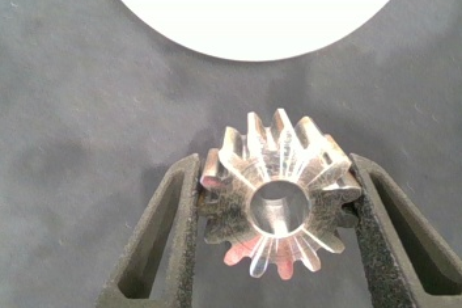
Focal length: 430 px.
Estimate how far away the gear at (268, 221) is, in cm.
11.6
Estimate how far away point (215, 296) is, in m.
0.21
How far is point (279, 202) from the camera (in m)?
0.12
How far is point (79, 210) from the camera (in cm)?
20.6
